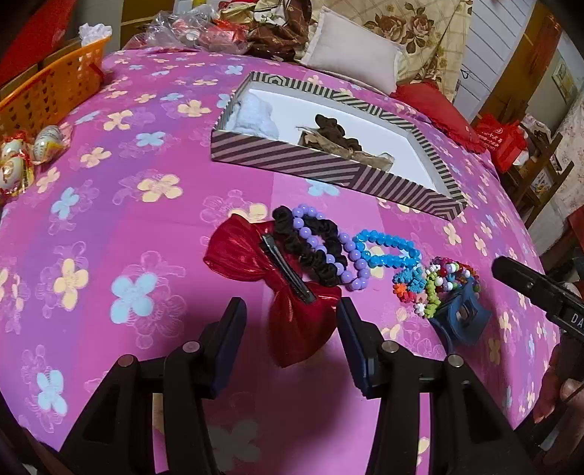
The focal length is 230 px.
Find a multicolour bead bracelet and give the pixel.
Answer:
(442,281)

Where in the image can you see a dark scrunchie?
(331, 129)

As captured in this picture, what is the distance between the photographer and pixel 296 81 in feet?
1.071

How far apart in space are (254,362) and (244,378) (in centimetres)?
1.2

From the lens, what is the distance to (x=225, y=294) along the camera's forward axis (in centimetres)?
14.5

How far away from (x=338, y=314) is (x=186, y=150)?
21.5 centimetres

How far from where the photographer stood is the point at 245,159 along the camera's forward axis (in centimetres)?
21.2

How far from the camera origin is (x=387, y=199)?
251mm

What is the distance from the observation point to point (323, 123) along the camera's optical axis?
10.37 inches

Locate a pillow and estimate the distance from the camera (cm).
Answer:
[352, 56], 66.4 cm

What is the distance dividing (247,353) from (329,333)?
0.171 feet

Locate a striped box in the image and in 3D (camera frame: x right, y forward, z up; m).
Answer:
[314,163], at (0.022, 0.214, 0.072)

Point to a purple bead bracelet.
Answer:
(352,262)

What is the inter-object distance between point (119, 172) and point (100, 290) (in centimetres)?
12.4

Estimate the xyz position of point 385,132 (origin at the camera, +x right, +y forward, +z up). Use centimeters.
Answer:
(17.5, 37.4, 19.8)

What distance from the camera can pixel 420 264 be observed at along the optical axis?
0.209 metres

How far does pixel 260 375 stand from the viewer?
0.396 ft

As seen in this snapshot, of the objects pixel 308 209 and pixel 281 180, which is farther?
pixel 281 180

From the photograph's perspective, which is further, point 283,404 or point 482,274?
point 482,274

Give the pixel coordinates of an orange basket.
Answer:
[49, 90]

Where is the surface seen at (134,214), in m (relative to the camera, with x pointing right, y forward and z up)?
(-0.130, 0.158, 0.020)

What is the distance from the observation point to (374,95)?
534mm

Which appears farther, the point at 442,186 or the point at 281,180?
the point at 442,186
